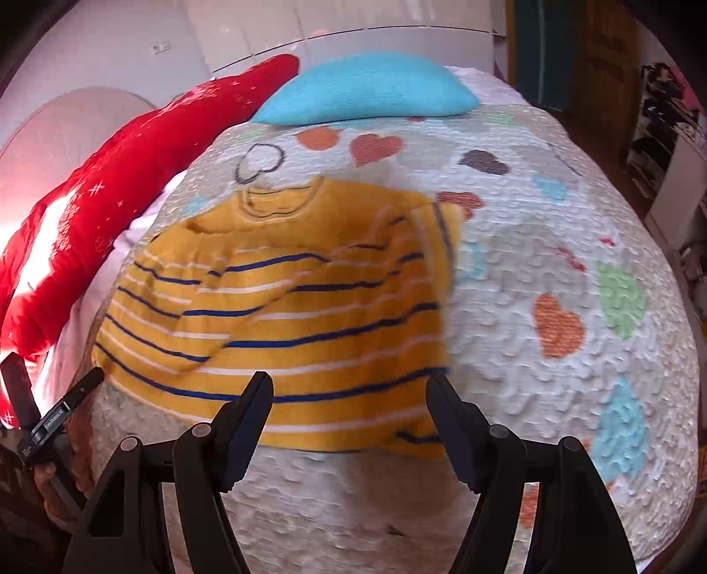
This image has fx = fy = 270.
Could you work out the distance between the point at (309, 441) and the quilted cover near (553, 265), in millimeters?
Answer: 268 millimeters.
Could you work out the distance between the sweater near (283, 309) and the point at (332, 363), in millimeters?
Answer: 54 millimeters.
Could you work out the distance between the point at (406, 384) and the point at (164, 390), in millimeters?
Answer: 205 millimeters.
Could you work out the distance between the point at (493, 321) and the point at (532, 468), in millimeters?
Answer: 163 millimeters.
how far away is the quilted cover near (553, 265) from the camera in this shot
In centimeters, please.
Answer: 21.3 centimeters.
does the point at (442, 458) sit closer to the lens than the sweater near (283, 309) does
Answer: Yes.
